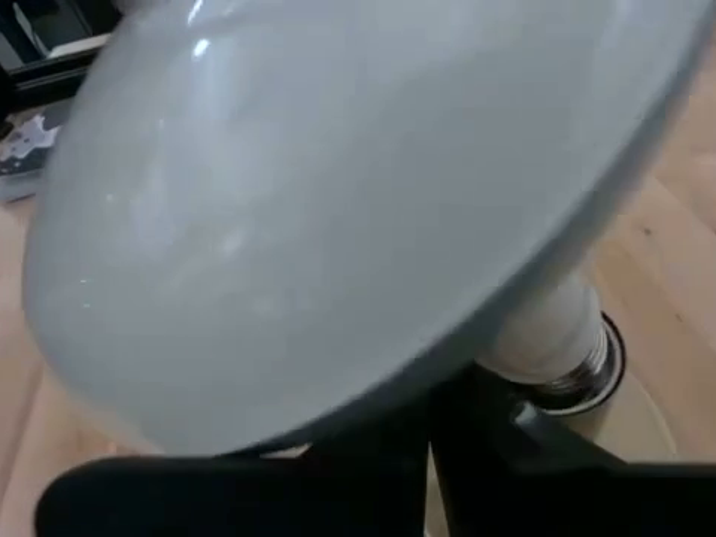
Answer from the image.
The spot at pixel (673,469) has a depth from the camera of 3.4 cm.
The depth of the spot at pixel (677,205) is 25.4 cm.
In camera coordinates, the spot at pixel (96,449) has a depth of 22.2 cm.
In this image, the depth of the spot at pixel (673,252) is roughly 23.2 cm.
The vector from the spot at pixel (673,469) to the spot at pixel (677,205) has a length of 27.0 cm.
